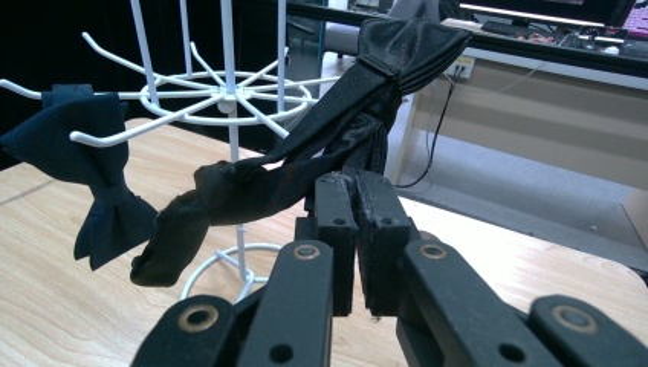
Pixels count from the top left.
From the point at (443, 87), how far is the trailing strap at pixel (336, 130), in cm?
135 cm
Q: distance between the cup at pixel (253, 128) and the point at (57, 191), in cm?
The camera can't see the cup from here.
